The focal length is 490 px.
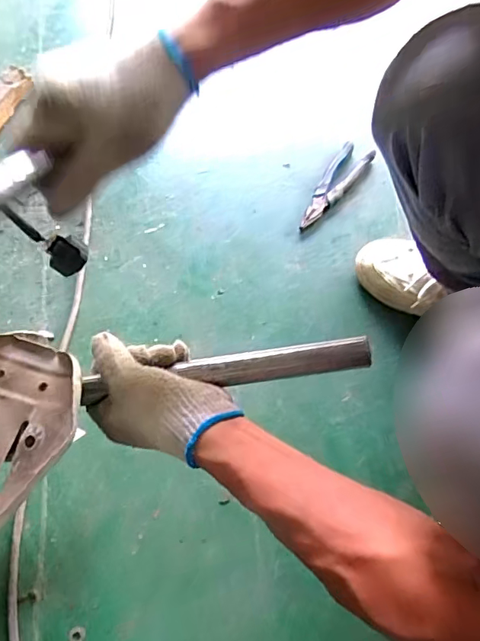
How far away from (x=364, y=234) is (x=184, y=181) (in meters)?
0.311

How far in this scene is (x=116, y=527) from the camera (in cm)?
59.6

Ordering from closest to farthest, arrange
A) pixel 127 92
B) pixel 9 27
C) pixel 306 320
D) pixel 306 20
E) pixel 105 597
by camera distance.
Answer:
pixel 127 92 < pixel 306 20 < pixel 105 597 < pixel 306 320 < pixel 9 27

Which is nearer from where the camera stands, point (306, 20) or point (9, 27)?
point (306, 20)

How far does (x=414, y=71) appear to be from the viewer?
13.10 inches

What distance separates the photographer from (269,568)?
0.559 metres

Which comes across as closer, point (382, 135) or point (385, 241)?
point (382, 135)

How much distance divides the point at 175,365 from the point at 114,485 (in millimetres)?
289

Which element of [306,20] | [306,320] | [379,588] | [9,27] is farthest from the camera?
[9,27]

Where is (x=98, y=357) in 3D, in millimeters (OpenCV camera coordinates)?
(-117, 31, 401)

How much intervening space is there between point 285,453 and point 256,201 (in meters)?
0.553

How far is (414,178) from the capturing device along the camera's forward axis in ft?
1.201

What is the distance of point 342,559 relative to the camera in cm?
30.9

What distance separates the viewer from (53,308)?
0.743 m

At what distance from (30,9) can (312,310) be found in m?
0.885

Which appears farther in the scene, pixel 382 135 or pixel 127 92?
pixel 382 135

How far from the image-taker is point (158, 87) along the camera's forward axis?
332 millimetres

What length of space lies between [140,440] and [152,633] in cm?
30.6

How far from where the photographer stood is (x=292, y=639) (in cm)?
52.8

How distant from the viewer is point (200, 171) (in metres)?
0.842

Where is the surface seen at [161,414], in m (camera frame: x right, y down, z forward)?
(-0.059, 0.071, 0.364)

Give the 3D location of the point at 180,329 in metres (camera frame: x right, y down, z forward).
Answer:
(-0.087, 0.014, 0.722)

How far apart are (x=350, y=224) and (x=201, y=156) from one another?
0.274m
